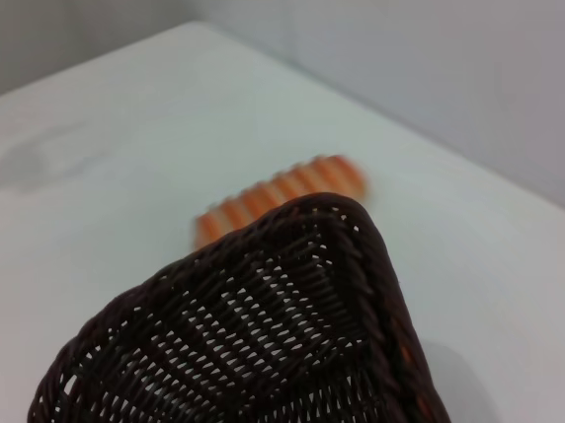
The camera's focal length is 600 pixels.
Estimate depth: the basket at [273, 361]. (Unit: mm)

Around 341 mm.

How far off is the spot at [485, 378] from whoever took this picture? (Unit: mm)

Around 362 mm.

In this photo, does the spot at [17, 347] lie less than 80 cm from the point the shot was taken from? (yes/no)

Yes.

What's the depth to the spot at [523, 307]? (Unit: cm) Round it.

Around 40 cm.

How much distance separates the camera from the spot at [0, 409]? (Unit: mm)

Around 386 mm.

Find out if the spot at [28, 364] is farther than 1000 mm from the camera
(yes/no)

No.

